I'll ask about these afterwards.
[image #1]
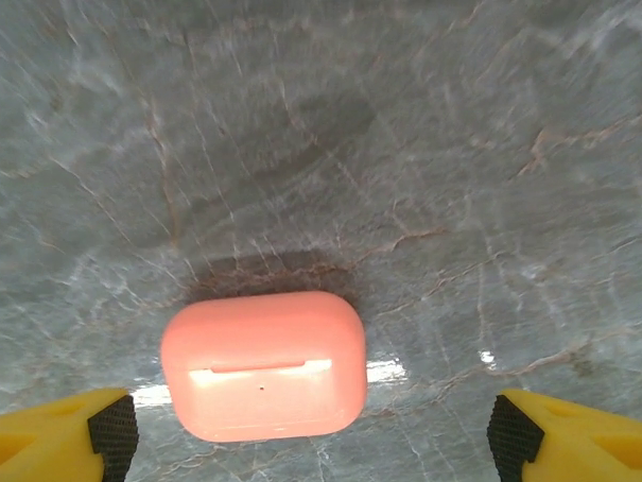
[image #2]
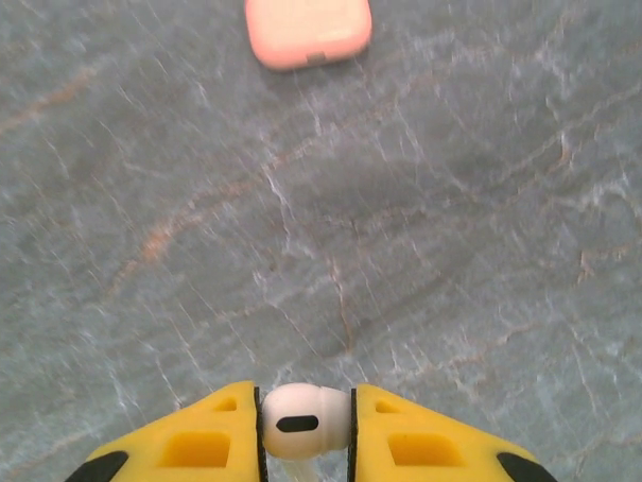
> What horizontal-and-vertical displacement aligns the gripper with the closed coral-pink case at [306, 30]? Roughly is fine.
0 centimetres left and 8 centimetres up
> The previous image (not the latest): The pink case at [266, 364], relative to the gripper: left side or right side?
left
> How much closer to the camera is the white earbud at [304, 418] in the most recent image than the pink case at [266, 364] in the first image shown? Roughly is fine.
3 centimetres
